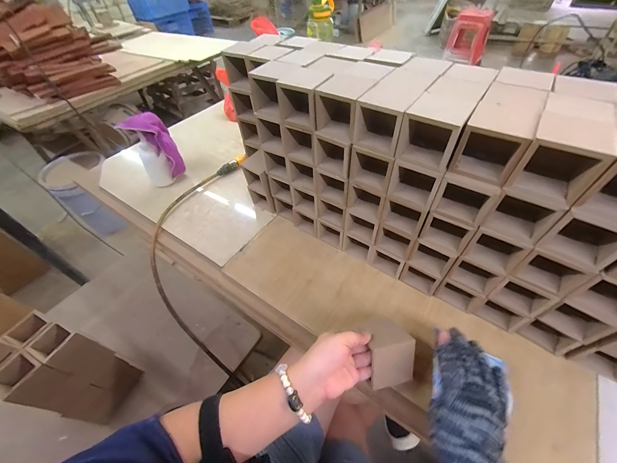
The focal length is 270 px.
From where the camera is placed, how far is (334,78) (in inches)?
14.43

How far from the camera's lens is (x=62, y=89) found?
111.5 centimetres

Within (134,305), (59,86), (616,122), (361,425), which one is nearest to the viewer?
(616,122)

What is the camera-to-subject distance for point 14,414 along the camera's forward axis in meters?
0.651

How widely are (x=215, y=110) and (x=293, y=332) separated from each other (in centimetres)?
85.4

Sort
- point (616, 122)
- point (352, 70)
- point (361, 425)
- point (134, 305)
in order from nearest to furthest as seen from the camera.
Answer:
1. point (616, 122)
2. point (352, 70)
3. point (361, 425)
4. point (134, 305)

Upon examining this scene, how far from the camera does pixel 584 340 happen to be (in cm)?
35.4

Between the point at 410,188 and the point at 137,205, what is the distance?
26.08 inches

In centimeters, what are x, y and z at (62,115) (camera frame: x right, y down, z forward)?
(-107.7, -51.1, 116.8)

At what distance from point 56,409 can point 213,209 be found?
0.477 metres

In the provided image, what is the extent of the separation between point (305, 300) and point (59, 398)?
500mm

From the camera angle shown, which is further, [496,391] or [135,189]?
[135,189]

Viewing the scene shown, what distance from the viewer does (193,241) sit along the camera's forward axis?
57.5 centimetres

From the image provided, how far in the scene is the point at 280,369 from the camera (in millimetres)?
305

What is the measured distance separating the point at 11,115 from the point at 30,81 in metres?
0.251

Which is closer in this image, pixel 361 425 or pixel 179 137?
pixel 361 425

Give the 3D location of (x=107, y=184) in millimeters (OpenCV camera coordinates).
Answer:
(-525, -122, 696)

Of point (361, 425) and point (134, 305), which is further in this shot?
point (134, 305)

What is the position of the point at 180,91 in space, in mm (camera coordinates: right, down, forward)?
(-1124, -1228, 2342)

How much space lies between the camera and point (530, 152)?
0.262 m

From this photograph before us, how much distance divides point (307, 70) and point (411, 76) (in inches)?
5.92

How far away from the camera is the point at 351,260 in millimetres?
527

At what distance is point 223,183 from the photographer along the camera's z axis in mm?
702
